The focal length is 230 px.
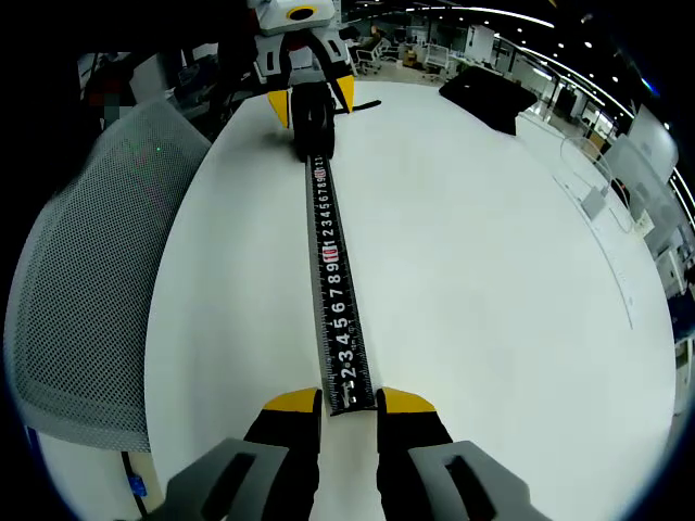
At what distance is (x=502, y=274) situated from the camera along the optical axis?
0.16 meters

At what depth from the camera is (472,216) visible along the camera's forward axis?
0.19 m

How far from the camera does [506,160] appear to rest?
24.3cm

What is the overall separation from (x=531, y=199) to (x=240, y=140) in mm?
407

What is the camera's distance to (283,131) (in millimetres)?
272

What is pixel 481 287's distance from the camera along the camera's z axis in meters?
0.16

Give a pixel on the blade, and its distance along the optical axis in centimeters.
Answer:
[331, 261], 16.4 centimeters

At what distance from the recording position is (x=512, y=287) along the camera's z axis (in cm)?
15.5

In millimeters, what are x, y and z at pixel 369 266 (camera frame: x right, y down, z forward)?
(14, -6, 165)

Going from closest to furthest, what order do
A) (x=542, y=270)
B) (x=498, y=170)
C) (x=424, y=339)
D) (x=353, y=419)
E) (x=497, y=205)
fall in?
(x=353, y=419) → (x=424, y=339) → (x=542, y=270) → (x=497, y=205) → (x=498, y=170)

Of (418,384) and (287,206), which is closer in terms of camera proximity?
(418,384)

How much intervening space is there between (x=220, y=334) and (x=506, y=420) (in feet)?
0.69

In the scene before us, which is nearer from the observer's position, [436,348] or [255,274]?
[436,348]

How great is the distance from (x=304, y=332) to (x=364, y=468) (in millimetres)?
96

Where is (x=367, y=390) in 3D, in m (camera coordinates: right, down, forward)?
(0.010, 0.064, 0.116)

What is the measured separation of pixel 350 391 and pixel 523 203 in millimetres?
264

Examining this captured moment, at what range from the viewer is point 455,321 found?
0.473 feet

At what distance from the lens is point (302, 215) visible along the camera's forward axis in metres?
0.19
